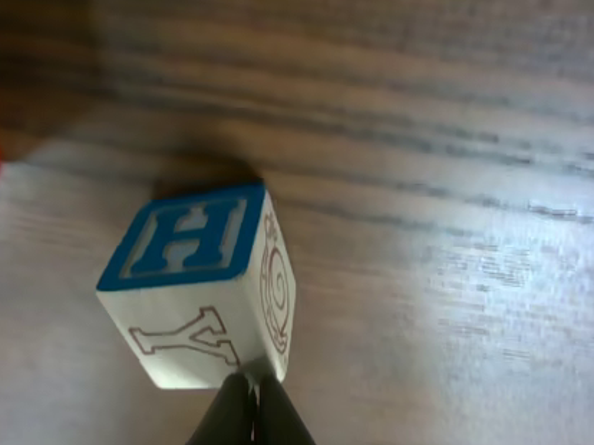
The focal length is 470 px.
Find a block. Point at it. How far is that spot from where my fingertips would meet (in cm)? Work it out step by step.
Where the fingertips would meet: pixel (248, 397), depth ≈ 9.5 cm
Block: pixel (198, 279), depth ≈ 8.2 cm
Ahead = object depth - fingertip depth = 8.2 - 9.5 = -1.3 cm
Right of the fingertips ≈ -0.9 cm
Down from the fingertips ≈ -2.6 cm
Distance = sqrt(ahead^2 + right^2 + down^2) = sqrt((-1.3)^2 + (-0.9)^2 + (-2.6)^2) = 3.0 cm
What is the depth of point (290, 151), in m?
0.095
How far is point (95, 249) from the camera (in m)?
0.121
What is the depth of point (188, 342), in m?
0.089
